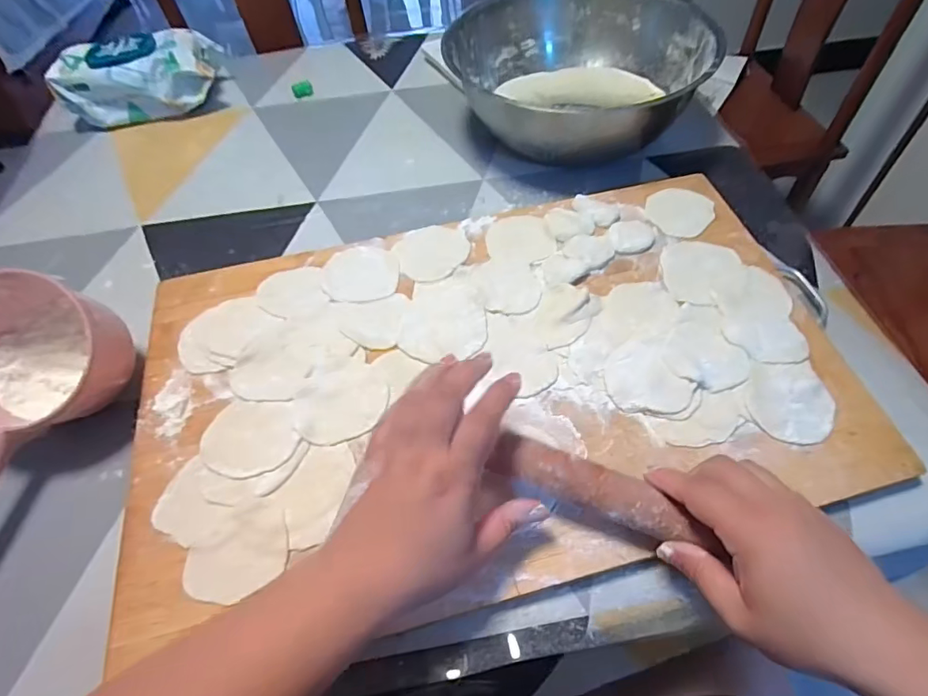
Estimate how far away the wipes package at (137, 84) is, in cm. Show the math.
Edge pixels: (50, 90), (227, 60)
Actual size ≈ 23.1 cm
Size in the image = √((227 - 50)² + (90 - 60)²) = 180 px
Focal length ≈ 500 px
Distance = focal length × actual size / size in the image = 500 × 23.1 / 180 = 64.2 cm
